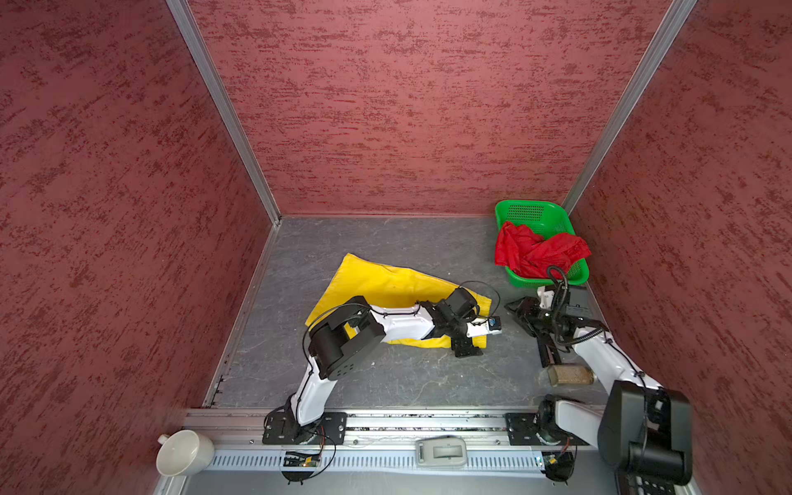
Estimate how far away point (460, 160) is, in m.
1.059
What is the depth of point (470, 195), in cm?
119.4
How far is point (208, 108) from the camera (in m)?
0.860
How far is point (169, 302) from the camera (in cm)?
71.4
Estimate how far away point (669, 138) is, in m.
0.768
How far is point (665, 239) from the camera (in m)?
0.781
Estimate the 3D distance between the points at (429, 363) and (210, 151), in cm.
87.9
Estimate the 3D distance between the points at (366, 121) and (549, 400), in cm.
91.7
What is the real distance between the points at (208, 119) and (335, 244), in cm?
54.7
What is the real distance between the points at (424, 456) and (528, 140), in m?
0.968
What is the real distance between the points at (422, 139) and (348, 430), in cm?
88.2
